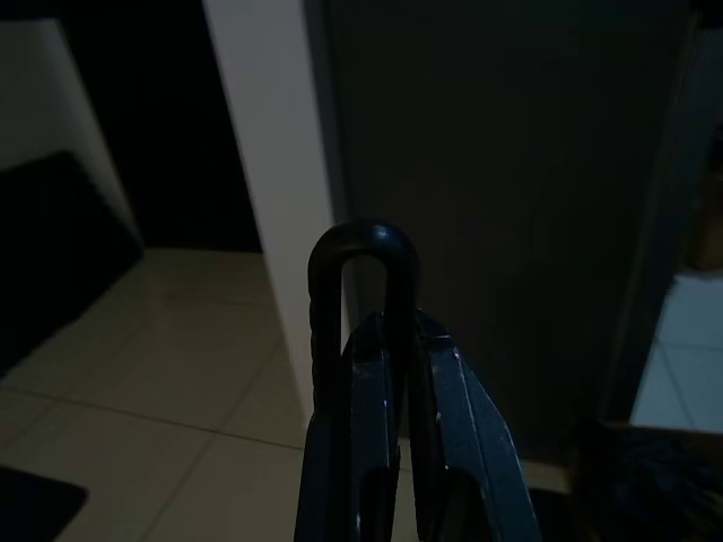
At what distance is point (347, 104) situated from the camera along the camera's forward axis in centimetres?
71.9

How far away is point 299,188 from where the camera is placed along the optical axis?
733mm

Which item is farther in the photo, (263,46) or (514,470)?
(263,46)

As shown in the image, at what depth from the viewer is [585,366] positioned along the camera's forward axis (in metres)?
0.836

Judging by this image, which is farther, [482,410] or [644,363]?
[644,363]

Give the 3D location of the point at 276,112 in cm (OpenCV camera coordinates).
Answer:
(-13.3, -23.3, 68.1)

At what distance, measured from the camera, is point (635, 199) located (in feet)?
2.177

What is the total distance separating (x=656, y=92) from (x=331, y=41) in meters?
0.445

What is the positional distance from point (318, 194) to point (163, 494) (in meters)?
0.778

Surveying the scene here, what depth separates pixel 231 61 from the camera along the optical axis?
66.0cm

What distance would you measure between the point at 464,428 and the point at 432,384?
0.034 feet

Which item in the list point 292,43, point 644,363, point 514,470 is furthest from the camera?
point 644,363

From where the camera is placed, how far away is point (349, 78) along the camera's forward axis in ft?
2.296

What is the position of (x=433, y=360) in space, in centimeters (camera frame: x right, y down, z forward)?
(1.2, 1.7, 8.4)

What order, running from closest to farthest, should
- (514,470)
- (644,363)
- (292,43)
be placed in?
1. (514,470)
2. (292,43)
3. (644,363)

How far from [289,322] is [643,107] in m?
0.656

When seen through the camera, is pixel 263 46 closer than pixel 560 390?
Yes

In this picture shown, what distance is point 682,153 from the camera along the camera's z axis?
2.014ft

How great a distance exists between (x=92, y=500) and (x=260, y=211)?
79.1 cm

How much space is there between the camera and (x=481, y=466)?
6.5cm

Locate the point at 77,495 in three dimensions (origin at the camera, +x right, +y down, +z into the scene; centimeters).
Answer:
(-65.3, 51.1, 104.1)

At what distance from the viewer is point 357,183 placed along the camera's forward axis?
0.779 m

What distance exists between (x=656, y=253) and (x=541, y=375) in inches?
11.96
